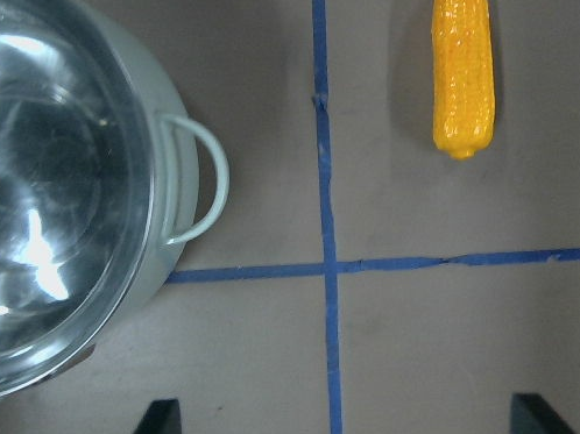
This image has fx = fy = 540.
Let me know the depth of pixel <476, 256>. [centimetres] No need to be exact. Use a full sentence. From the look of it, pixel <476, 256> is 42 cm from the camera.
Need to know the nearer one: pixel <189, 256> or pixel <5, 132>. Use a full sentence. In the comparison between pixel <189, 256> and pixel <5, 132>, the closer to the camera is pixel <5, 132>.
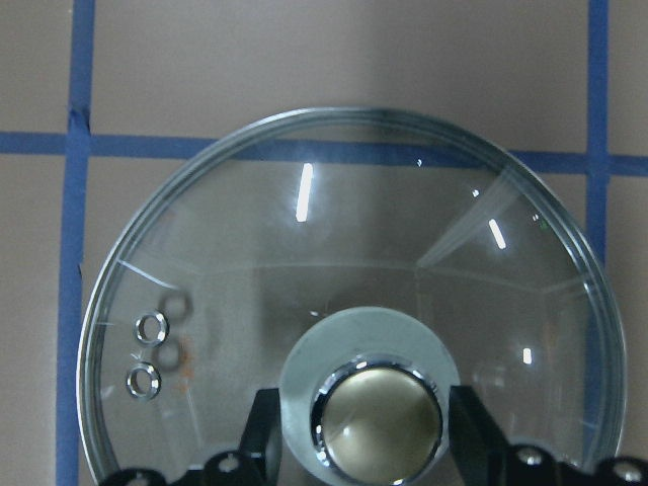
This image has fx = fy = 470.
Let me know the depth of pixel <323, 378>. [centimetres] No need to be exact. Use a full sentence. From the look of it, pixel <323, 378> is 16 cm from the camera.
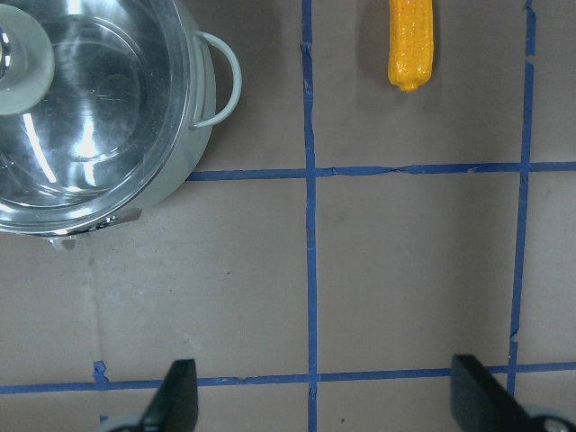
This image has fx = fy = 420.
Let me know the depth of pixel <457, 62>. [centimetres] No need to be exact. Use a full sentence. From the look of it, pixel <457, 62> is 44 cm from the camera.
